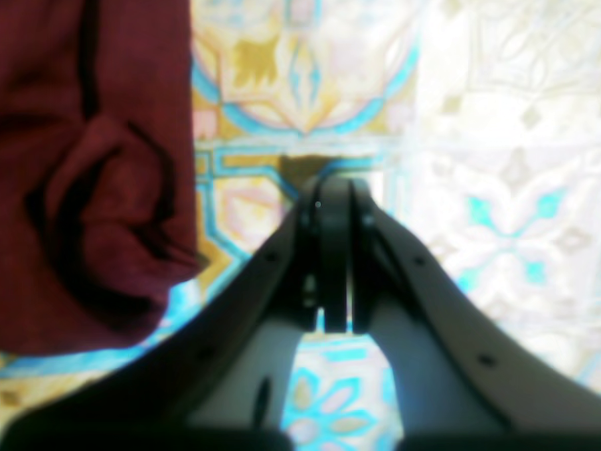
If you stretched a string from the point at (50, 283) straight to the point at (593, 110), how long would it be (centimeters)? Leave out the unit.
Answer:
22.1
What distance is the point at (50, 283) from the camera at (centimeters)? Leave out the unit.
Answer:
14.9
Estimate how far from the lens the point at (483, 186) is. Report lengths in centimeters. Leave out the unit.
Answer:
14.0
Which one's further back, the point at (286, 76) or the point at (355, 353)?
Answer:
point at (355, 353)
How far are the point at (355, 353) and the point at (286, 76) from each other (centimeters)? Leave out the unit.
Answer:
11.8
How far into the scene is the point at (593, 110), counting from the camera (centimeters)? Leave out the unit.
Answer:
13.1
